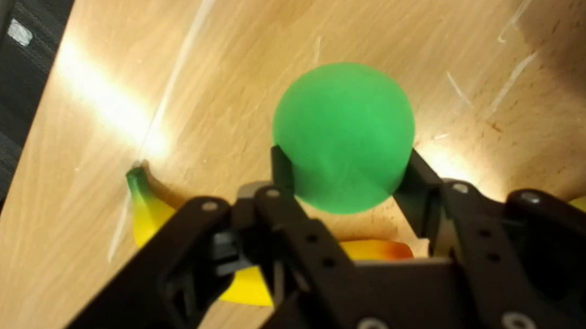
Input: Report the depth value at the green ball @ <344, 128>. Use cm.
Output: Close to 14.0 cm.
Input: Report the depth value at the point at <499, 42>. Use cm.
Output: Close to 20.4 cm.
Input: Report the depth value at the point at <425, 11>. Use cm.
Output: Close to 19.5 cm.
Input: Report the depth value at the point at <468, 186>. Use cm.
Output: Close to 12.9 cm.
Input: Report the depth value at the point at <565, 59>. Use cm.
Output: Close to 20.8 cm.
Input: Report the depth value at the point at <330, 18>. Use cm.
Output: Close to 19.6 cm.
